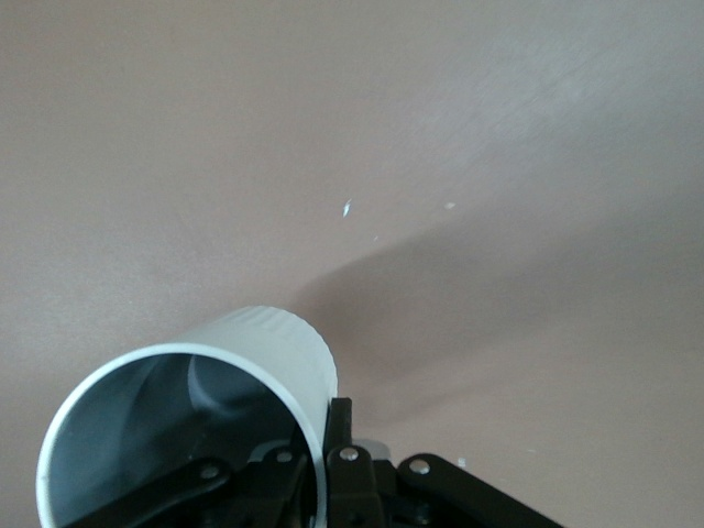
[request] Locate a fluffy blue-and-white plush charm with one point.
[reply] Not in the image
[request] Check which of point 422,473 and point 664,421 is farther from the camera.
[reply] Point 664,421
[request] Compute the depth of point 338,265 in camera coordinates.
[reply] 26.2 cm
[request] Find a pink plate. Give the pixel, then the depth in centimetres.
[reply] Not in view
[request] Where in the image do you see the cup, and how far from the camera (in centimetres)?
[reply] 209,374, 19.7 cm
